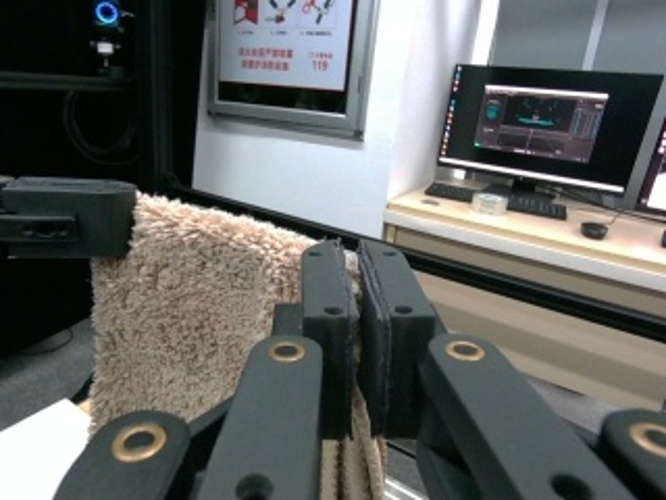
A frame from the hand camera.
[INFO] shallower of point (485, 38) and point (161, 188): point (161, 188)
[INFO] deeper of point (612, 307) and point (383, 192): point (383, 192)
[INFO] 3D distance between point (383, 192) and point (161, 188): 0.7 metres
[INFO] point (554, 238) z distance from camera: 1.2 metres
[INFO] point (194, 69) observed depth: 1.4 metres
